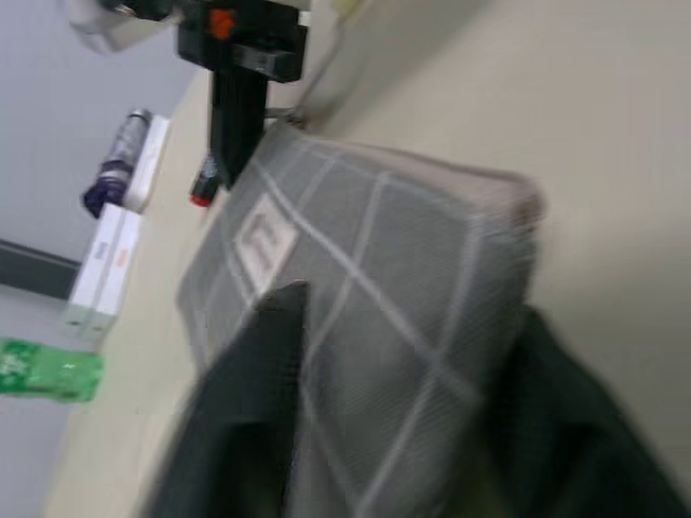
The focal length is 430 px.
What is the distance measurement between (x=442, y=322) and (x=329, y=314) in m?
0.039

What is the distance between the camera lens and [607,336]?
0.069 metres

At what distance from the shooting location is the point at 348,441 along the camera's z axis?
82 millimetres

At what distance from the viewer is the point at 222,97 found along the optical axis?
215 millimetres

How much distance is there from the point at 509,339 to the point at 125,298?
0.524 meters

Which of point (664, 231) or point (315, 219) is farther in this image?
point (315, 219)

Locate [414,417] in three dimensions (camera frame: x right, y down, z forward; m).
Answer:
(0.012, 0.026, 0.071)

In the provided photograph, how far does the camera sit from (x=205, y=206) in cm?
33.3

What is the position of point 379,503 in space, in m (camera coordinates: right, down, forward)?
(0.006, 0.042, 0.072)

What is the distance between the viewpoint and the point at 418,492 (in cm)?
6.9

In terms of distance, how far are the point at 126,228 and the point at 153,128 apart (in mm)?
212

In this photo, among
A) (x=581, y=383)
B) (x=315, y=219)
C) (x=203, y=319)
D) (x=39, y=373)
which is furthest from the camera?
(x=39, y=373)

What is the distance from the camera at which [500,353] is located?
2.74 inches

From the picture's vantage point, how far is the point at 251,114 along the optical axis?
0.223m

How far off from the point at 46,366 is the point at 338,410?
0.477 meters

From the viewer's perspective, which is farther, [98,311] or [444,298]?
[98,311]

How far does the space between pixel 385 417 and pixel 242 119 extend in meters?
0.189

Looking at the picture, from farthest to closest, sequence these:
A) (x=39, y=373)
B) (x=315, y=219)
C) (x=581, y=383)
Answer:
(x=39, y=373) → (x=315, y=219) → (x=581, y=383)

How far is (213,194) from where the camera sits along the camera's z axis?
13.04 inches

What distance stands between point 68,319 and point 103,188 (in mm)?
201

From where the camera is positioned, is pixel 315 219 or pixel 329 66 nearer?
pixel 315 219

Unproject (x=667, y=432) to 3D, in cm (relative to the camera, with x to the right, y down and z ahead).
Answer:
(4.8, 2.5, 6.2)

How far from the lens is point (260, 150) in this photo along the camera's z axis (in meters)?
0.221
